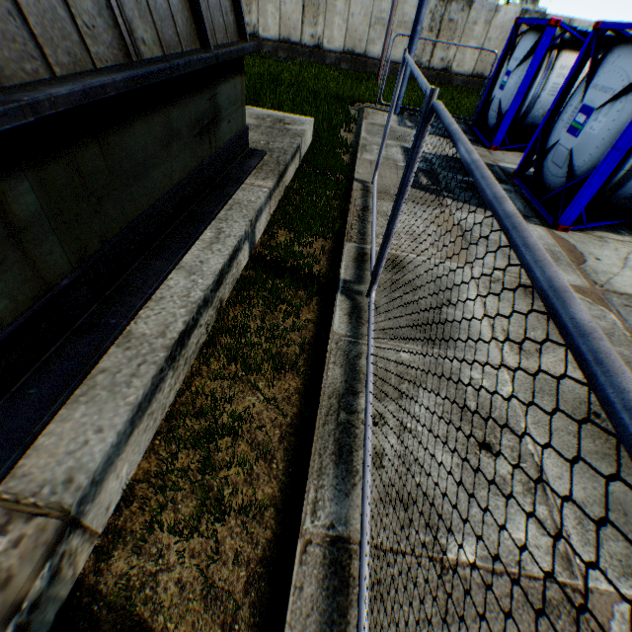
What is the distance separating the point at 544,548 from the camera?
2.29m

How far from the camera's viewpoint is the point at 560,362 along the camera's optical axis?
3.65 metres

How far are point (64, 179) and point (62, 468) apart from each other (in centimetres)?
189

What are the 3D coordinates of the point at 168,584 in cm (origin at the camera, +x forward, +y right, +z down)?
(204, -95, 173)

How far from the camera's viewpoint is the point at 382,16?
1661 cm

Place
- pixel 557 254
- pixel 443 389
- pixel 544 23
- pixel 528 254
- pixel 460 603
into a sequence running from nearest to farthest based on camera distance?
pixel 528 254 → pixel 460 603 → pixel 443 389 → pixel 557 254 → pixel 544 23

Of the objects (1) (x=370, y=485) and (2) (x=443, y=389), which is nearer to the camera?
(1) (x=370, y=485)

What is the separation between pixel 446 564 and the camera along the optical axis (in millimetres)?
2150

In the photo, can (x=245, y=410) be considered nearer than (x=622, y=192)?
Yes

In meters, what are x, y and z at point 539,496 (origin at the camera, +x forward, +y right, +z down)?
(2.55, 1.81, 1.45)

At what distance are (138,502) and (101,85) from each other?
9.38 feet

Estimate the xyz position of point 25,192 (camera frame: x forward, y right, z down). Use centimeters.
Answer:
(195, -179, -76)

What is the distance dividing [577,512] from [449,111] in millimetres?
14995

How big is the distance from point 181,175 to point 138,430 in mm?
2895

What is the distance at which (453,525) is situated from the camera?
2322mm

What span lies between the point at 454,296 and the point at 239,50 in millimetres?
4326

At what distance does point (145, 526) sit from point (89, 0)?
12.3 feet

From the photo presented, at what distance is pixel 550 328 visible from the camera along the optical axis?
4074 mm

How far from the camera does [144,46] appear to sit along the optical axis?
9.18ft

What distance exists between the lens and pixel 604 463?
283 cm

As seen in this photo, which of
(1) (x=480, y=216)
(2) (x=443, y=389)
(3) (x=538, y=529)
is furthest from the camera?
(1) (x=480, y=216)

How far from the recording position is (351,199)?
6055mm

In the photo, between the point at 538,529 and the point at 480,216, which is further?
the point at 480,216
